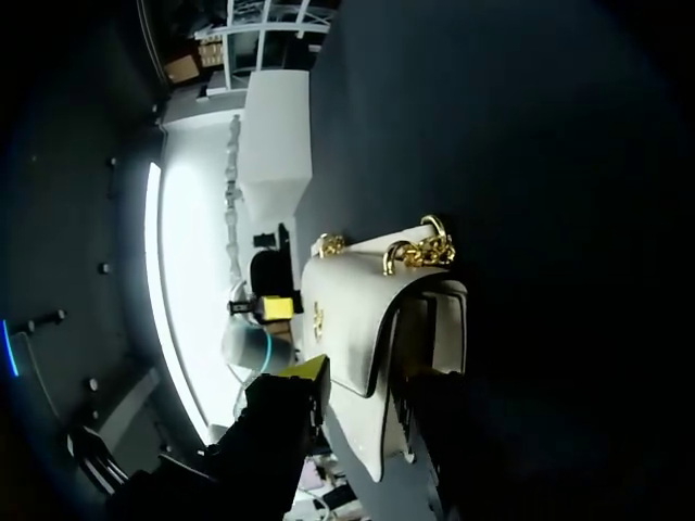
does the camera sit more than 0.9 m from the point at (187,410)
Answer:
Yes
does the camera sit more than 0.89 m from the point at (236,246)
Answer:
Yes
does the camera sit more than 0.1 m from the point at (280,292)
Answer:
Yes
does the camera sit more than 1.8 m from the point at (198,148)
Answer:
Yes
